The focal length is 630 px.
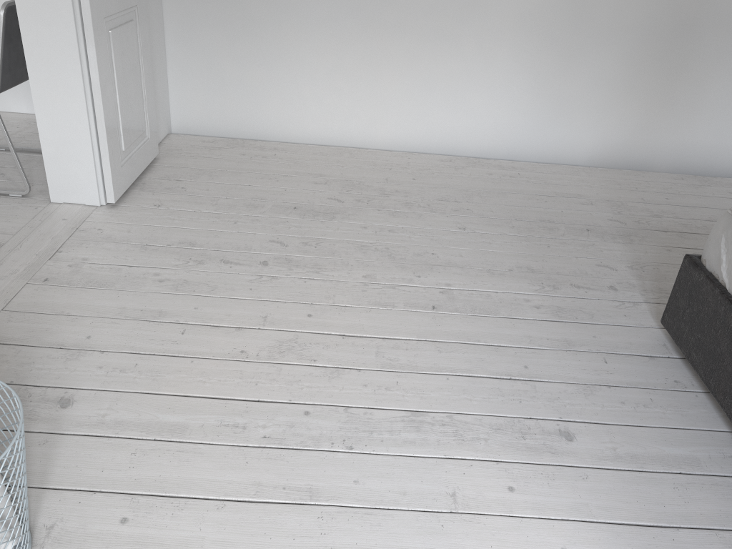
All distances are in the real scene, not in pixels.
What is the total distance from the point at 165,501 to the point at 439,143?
2833mm

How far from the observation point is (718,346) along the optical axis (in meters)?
1.90

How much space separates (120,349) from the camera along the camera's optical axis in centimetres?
194

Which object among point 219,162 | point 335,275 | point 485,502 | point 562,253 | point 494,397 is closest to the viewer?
point 485,502

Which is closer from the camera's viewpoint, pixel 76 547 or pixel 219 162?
pixel 76 547

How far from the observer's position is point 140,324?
6.75ft

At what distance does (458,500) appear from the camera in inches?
60.5

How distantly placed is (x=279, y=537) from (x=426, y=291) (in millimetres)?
1185

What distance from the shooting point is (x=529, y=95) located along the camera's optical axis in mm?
3670

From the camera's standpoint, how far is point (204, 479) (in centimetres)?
153

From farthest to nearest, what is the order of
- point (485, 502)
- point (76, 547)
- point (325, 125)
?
1. point (325, 125)
2. point (485, 502)
3. point (76, 547)

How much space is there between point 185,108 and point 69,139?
45.6 inches

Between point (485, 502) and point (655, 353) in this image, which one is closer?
point (485, 502)

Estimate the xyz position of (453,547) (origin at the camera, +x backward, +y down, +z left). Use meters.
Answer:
(-1.42, 0.62, -0.20)

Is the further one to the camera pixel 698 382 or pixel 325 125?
pixel 325 125

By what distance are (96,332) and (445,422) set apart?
1.13 m

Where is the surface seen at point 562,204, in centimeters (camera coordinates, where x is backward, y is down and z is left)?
(-325, -35, -101)

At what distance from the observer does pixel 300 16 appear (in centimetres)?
347

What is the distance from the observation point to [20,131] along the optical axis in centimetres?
356

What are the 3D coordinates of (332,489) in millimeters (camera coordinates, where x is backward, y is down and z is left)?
(-1538, 527, 82)

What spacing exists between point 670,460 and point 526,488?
0.44m

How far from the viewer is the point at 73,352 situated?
6.26ft

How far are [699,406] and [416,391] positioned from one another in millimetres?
868
